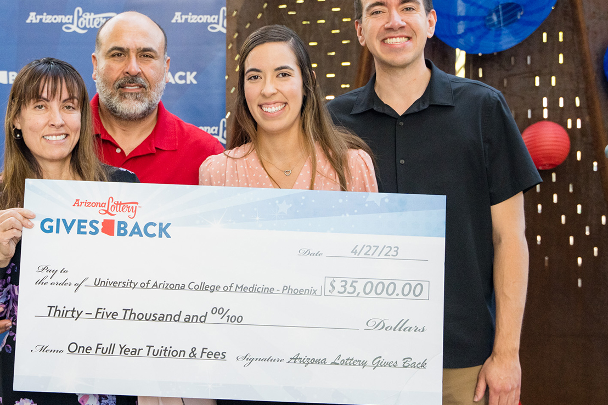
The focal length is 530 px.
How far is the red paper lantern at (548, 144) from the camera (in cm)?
286.7
